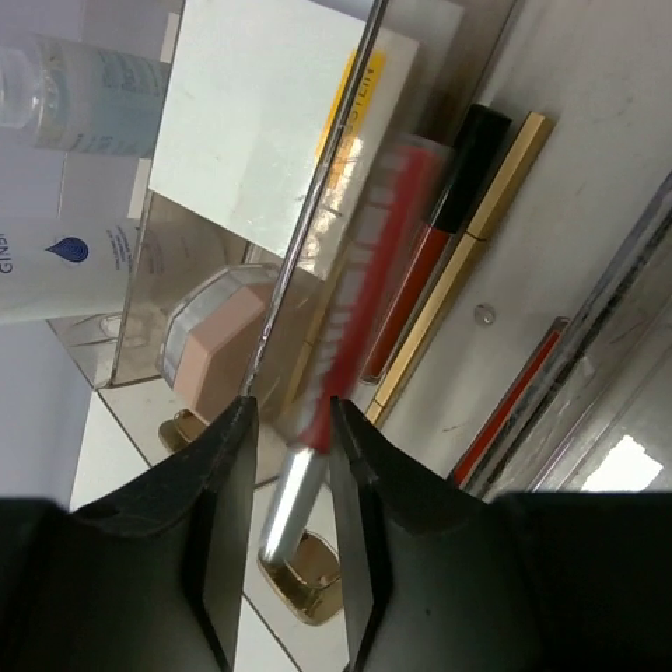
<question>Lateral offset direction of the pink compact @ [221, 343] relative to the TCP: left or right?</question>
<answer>left</answer>
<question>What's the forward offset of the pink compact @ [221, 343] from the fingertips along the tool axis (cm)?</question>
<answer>4.1</answer>
